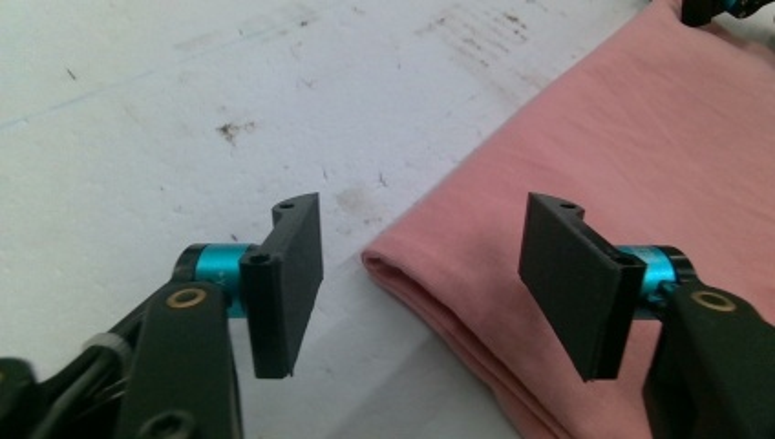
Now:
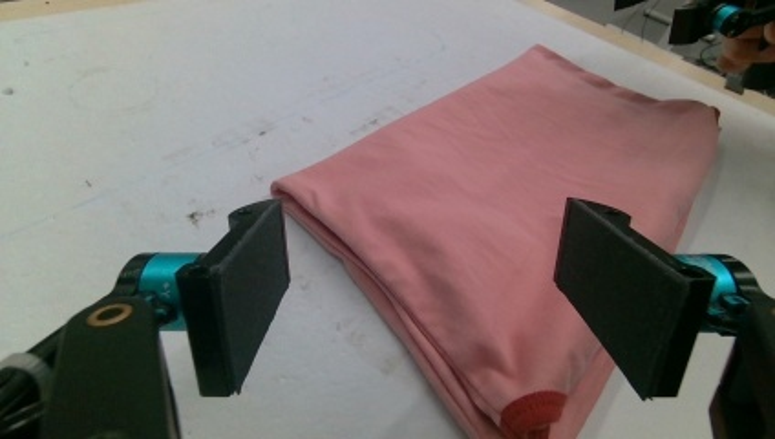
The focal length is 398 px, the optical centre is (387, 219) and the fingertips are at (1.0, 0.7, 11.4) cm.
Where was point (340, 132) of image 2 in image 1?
[403, 31]
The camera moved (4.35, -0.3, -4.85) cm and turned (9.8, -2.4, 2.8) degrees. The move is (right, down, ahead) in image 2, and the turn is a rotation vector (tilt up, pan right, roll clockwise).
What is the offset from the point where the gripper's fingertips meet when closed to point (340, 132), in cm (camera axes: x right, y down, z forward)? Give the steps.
In image 1: (403, 31)
Lens distortion: small
With the camera's turn undone = (403, 31) rotated by (-9.8, 2.4, -2.8) degrees = (411, 108)
Shift in x = 411 - 340 = 71 px
Pixels from centre = 411 - 387 = 24 px
Depth = (focal length × move right - pixels from centre × move ahead) / shift = (398 × 4.35 - 24 × (-4.85)) / 71 = (1731.3 - (-116.4)) / 71 = 1847.7 / 71 = 26.0 cm
Right of the camera = (x - centre x) × depth / focal length = (340 - 387) × 26.0 / 398 = -3.1 cm
Down from the camera = (y - centre y) × depth / focal length = (132 - 219) × 26.0 / 398 = -5.7 cm
Offset = (right, down, depth) - fingertips = (-3.1, -5.7, 26.0) - (1.0, 0.7, 11.4) = (-4.1, -6.4, 14.6) cm
Is that point where the fingertips would close? no
